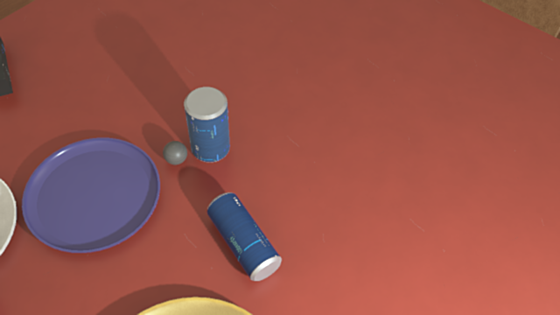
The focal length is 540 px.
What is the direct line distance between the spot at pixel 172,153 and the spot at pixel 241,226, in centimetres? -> 18
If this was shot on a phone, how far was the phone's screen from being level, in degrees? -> 35
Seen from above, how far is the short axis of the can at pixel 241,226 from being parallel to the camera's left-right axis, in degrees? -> 37
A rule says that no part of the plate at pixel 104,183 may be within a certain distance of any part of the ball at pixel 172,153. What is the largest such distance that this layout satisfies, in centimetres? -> 2
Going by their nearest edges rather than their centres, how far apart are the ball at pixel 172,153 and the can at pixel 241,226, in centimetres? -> 11
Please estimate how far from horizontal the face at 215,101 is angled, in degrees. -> 0
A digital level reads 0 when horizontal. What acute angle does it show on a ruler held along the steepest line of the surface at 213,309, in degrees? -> 31
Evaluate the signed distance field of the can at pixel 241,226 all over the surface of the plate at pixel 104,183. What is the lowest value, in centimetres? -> 8
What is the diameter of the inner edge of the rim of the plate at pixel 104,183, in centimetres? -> 20
